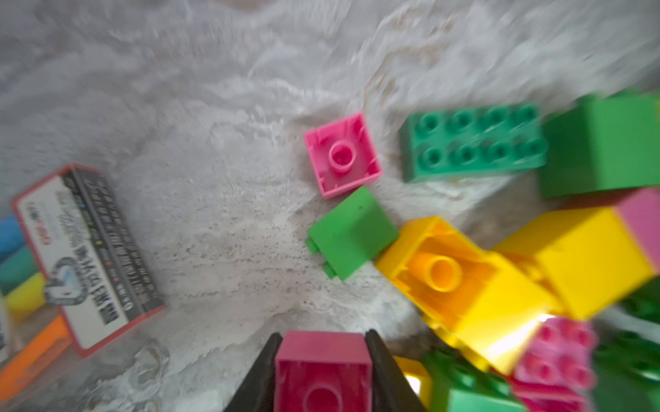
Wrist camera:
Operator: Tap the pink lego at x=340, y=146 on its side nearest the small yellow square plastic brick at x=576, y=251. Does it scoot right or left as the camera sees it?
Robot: left
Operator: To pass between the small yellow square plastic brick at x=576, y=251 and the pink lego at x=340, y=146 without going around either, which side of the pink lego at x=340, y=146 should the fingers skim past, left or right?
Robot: right
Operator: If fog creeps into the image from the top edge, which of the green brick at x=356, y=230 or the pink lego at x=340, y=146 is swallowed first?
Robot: the pink lego
